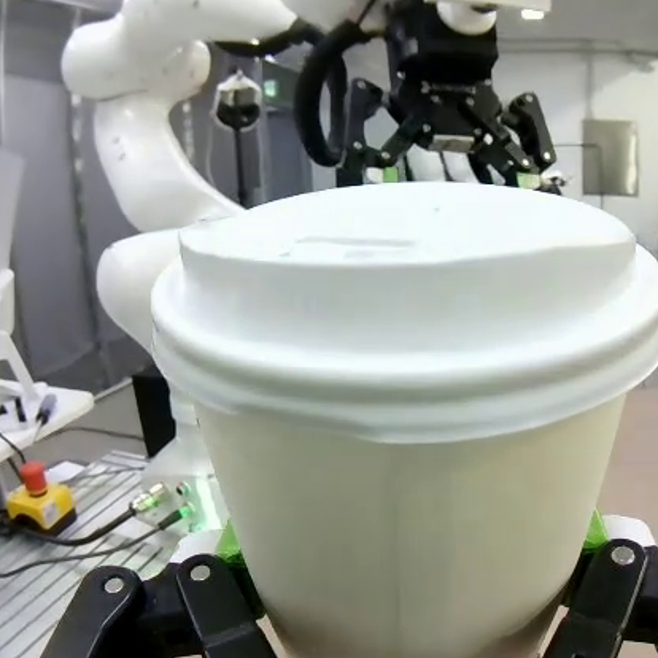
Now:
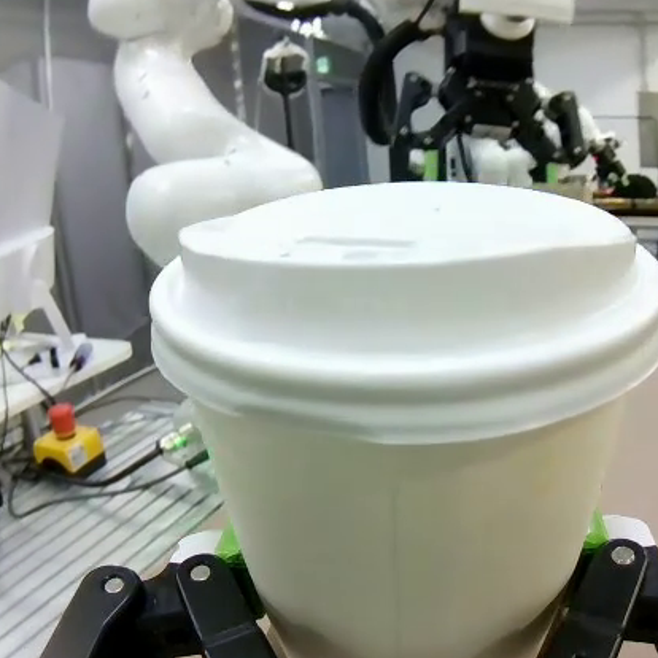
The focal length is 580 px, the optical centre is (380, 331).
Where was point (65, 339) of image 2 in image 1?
[29, 389]
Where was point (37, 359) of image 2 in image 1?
[3, 411]
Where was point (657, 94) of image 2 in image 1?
[602, 122]
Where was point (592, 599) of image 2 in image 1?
on the gripper
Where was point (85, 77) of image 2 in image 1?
[37, 96]
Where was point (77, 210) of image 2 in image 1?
[25, 233]
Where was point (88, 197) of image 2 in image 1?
[36, 220]
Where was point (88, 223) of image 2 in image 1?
[35, 246]
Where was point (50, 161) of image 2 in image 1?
[10, 203]
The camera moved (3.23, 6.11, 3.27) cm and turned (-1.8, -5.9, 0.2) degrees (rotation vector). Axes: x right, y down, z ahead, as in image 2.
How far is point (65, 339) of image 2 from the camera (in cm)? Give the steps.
In image 1: (29, 389)
Lens distortion: too large to triangulate
Estimated depth ≈ 92.6 cm
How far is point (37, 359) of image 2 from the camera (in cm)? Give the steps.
In image 1: (3, 411)
Lens distortion: too large to triangulate
Estimated depth ≈ 86.3 cm
